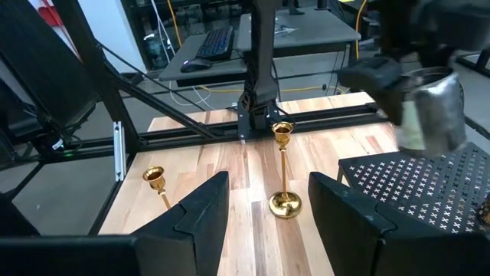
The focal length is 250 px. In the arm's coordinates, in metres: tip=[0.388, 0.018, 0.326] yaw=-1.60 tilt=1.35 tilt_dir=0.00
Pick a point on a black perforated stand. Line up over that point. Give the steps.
Black perforated stand: pixel (436, 188)
Spot straight below the gripper: below the image
Gap right in the image ≈ 0.219 m
Gap up in the image ≈ 0.161 m
Image right, in the arm's axes = (cos(yaw), sin(yaw)) = (cos(-1.60), sin(-1.60)) = (-0.029, -1.000)
Image up, in the arm's axes = (-sin(yaw), cos(yaw)) = (1.000, -0.029)
Move = gap right · image right + gap up · image up = 0.219 · (-0.029, -1.000) + 0.161 · (1.000, -0.029) = (0.155, -0.224) m
Target = tip + move = (0.388, 0.018) + (0.155, -0.224) = (0.543, -0.206) m
Distance to move = √(0.155² + (-0.224)²) = 0.272 m
Already lined up (within 0.02 m)? 0.272 ≥ 0.02, so no
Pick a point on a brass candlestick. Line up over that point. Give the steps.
Brass candlestick: pixel (285, 202)
Spot straight below the gripper: below the image
Gap right in the image ≈ 0.018 m
Gap up in the image ≈ 0.270 m
Image right, in the arm's axes = (cos(yaw), sin(yaw)) = (cos(-1.60), sin(-1.60)) = (-0.029, -1.000)
Image up, in the arm's axes = (-sin(yaw), cos(yaw)) = (1.000, -0.029)
Move = gap right · image right + gap up · image up = 0.018 · (-0.029, -1.000) + 0.270 · (1.000, -0.029) = (0.269, -0.026) m
Target = tip + move = (0.388, 0.018) + (0.269, -0.026) = (0.657, -0.008) m
Distance to move = √(0.269² + (-0.026)²) = 0.270 m
Already lined up (within 0.02 m)? 0.270 ≥ 0.02, so no
